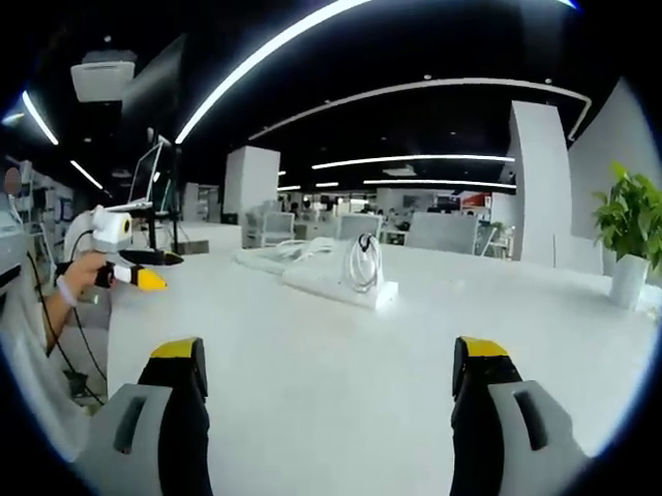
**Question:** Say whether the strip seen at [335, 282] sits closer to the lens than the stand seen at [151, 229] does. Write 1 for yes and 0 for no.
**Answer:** 1

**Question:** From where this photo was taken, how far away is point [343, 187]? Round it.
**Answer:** 519 cm, roughly.

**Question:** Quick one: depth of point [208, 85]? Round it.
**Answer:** Approximately 215 cm.

